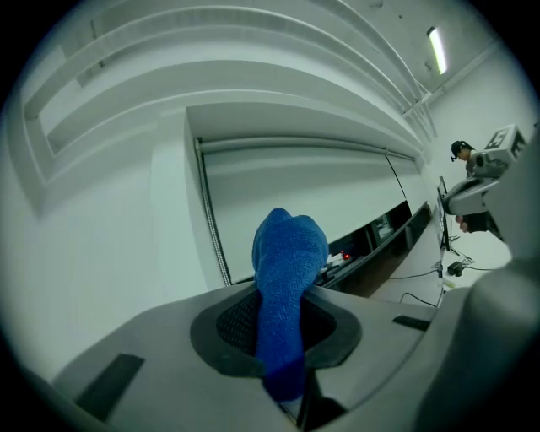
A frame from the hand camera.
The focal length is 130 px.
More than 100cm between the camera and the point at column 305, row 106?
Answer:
Nope
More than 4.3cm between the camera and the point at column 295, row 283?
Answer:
Yep
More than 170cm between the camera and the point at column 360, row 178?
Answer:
Nope
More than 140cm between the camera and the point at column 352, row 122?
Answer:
Nope
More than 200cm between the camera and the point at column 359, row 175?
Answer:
Nope
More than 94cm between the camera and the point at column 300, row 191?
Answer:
Nope
